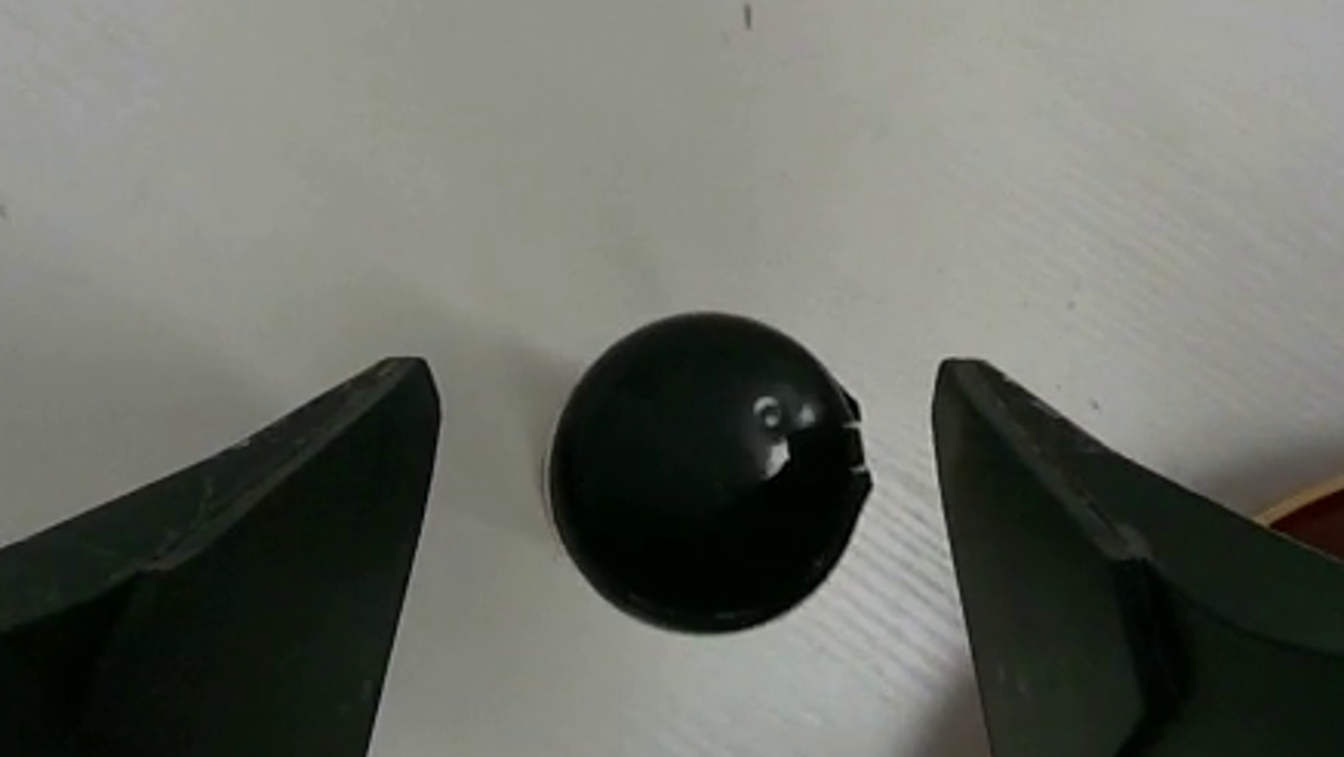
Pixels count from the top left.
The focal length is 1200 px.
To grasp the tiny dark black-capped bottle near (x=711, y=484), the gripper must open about 0.041 m.
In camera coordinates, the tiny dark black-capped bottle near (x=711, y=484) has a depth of 0.152 m.
